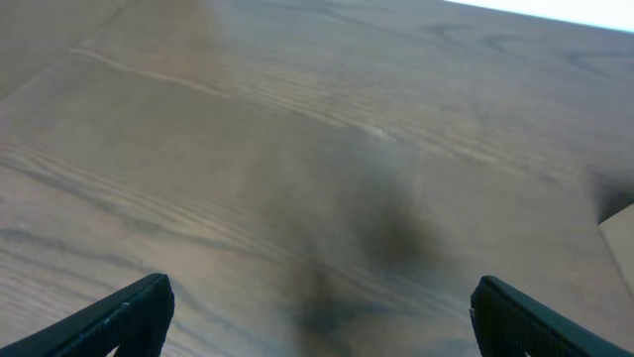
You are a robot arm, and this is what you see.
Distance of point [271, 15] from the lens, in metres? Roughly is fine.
Roughly 0.54 m from the viewpoint.

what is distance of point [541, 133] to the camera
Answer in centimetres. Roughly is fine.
It's about 39 cm away.

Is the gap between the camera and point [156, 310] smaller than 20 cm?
Yes

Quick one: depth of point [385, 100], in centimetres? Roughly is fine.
The camera is 42 cm from point [385, 100].

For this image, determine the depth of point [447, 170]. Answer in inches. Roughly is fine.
14 in or so.

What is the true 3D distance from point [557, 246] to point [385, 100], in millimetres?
Roughly 249 mm in a straight line.

